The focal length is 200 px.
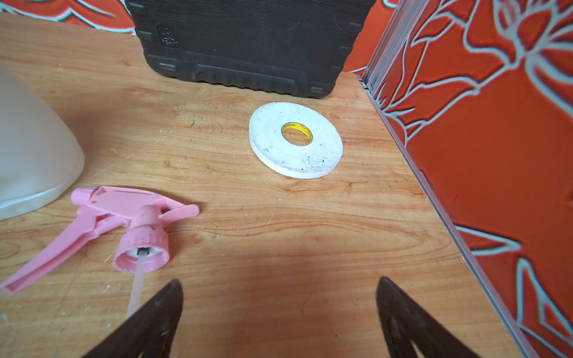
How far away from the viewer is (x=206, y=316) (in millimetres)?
136

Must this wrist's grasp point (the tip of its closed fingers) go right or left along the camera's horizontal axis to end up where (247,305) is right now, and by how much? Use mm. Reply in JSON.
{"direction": "left", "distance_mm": 25}

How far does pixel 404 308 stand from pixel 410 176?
22.8cm

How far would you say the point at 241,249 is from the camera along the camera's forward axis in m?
0.167

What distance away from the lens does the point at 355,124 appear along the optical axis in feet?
1.025

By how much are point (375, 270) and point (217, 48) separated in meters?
0.290

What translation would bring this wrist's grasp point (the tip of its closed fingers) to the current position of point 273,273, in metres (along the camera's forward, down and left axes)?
(0.065, 0.023, 0.006)

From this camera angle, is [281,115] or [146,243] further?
[281,115]

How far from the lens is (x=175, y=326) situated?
0.090 meters

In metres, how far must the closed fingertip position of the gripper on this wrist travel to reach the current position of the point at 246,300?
0.067

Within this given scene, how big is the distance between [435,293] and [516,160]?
18.4 cm

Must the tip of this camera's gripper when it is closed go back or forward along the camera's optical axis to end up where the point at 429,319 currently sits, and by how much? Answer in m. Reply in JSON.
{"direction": "back", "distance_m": 0.026}

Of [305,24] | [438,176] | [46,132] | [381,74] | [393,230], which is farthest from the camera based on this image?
[381,74]

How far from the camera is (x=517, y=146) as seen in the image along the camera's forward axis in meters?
0.230

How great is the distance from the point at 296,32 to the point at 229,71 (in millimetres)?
101

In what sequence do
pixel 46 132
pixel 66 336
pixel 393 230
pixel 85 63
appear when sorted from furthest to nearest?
1. pixel 85 63
2. pixel 393 230
3. pixel 46 132
4. pixel 66 336

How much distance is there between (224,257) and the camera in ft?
0.525

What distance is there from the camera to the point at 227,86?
0.303m

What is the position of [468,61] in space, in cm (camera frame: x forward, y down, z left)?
(28.3, -14.9, -26.6)

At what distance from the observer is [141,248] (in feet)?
0.441

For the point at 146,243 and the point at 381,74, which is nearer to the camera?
the point at 146,243

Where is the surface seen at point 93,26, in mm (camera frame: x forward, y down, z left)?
(352, -244, 330)

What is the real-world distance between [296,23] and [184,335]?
0.290 meters

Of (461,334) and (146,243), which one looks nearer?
(146,243)

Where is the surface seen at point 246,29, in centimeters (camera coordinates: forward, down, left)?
(23.5, -15.8, 4.0)

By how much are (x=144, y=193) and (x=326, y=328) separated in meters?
0.173

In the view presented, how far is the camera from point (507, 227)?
236mm
